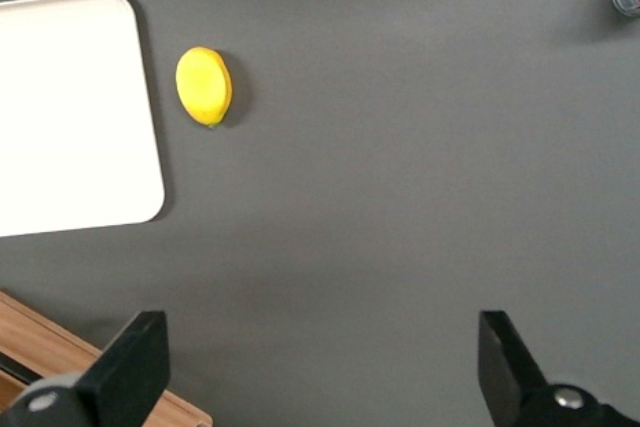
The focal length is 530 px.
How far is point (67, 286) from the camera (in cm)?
64.5
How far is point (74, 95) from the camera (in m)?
0.608
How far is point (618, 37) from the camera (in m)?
0.583
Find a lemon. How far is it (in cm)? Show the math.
Location: (202, 73)
Endpoints: (192, 48), (216, 122)
Size in the image = sqrt((216 - 192)^2 + (122 - 48)^2) = 78 px
Actual size: about 8.4 cm
Distance = focal length * actual size / size in the image = 530 * 8.4 / 78 = 57.1 cm
